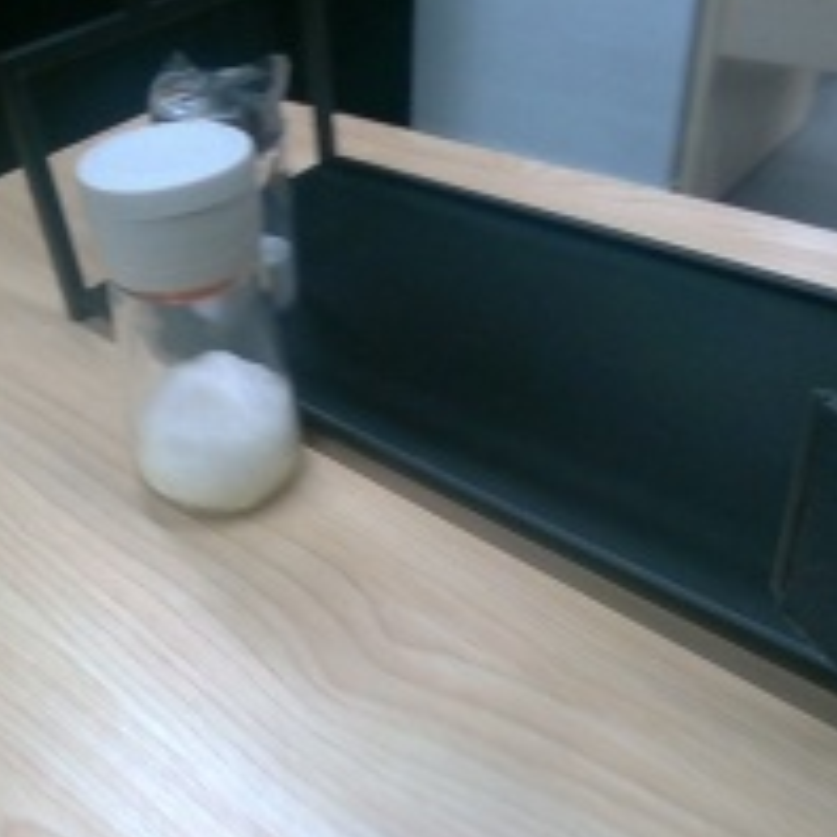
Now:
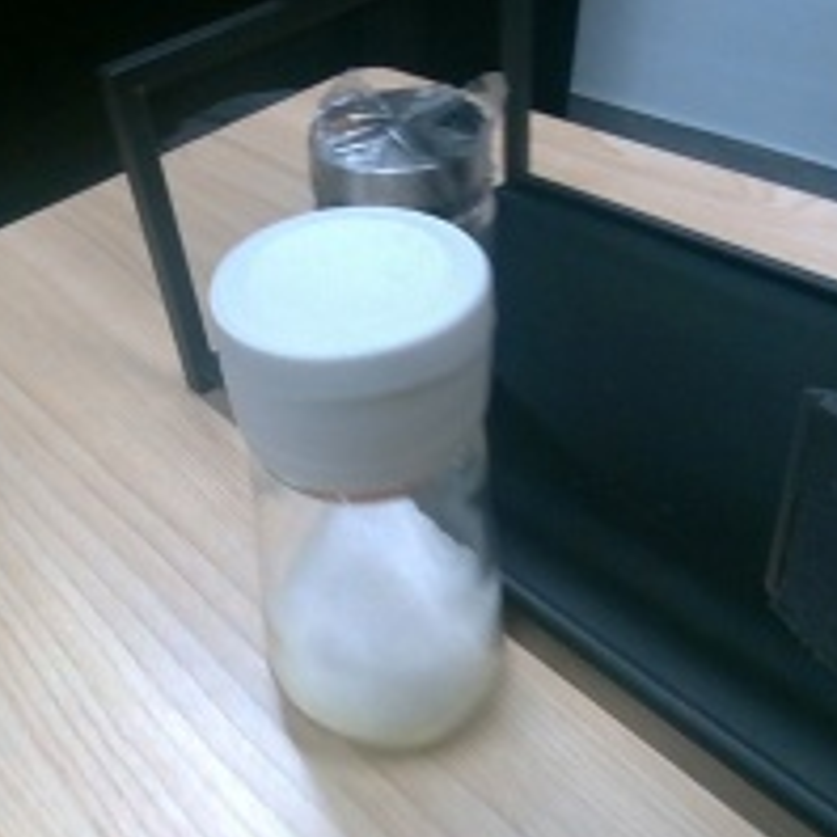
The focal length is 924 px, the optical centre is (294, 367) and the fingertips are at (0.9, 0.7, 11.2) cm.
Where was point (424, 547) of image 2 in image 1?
[241, 375]
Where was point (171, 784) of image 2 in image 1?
[66, 555]
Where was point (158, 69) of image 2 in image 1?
[37, 58]
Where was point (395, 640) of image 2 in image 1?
[222, 432]
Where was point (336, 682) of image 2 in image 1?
[181, 463]
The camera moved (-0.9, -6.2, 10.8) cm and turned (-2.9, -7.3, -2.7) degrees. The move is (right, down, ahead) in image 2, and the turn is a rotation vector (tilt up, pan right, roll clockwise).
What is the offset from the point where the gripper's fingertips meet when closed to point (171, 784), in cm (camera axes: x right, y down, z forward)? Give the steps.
Same point in image 1: (66, 555)
Lens distortion: small
With the camera's turn undone = (66, 555) rotated by (2.9, 7.3, 2.7) degrees = (182, 495)
Disparity in y = 495 − 784 = -289 px
Pixels from centre = 495 − 367 = 128 px
Depth = (focal length × move down − pixels from centre × move ahead) ÷ disparity = (924 × (-6.2) − 128 × 10.8) ÷ (-289) = (-5728.8 − 1382.4) ÷ (-289) = -7111.2 ÷ (-289) = 24.6 cm
Right of the camera = (x − centre x) × depth ÷ focal length = (171 − 294) × 24.6 ÷ 924 = -3.3 cm
Down from the camera = (y − centre y) × depth ÷ focal length = (784 − 367) × 24.6 ÷ 924 = 11.1 cm
Offset = (right, down, depth) − fingertips = (-3.3, 11.1, 24.6) − (0.9, 0.7, 11.2) = (-4.2, 10.4, 13.4) cm
Would closing now pinch that exact spot? no
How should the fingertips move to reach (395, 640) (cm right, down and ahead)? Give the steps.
Same point in image 1: (222, 432)
Lens distortion: small
With the camera's turn undone = (222, 432) rotated by (2.9, 7.3, 2.7) degrees = (338, 384)
Disparity in y = 384 − 640 = -256 px
Pixels from centre = 384 − 367 = 17 px
Depth = (focal length × move down − pixels from centre × move ahead) ÷ disparity = (924 × (-6.2) − 17 × 10.8) ÷ (-256) = (-5728.8 − 183.6) ÷ (-256) = -5912.4 ÷ (-256) = 23.1 cm
Right of the camera = (x − centre x) × depth ÷ focal length = (395 − 294) × 23.1 ÷ 924 = 2.5 cm
Down from the camera = (y − centre y) × depth ÷ focal length = (640 − 367) × 23.1 ÷ 924 = 6.8 cm
Offset = (right, down, depth) − fingertips = (2.5, 6.8, 23.1) − (0.9, 0.7, 11.2) = (1.6, 6.1, 11.9) cm
Would closing now pinch that exact spot? no
